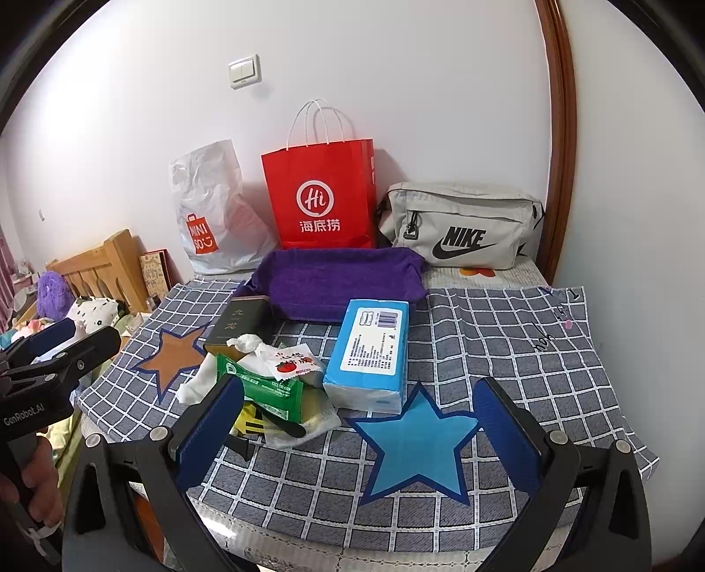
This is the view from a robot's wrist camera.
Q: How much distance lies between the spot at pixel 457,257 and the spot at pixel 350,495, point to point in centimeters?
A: 49.2 cm
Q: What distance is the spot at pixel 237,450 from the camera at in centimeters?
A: 27.1 cm
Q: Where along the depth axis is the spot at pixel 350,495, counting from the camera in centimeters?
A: 23.0 cm
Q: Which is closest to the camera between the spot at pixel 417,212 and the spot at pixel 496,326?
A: The spot at pixel 496,326
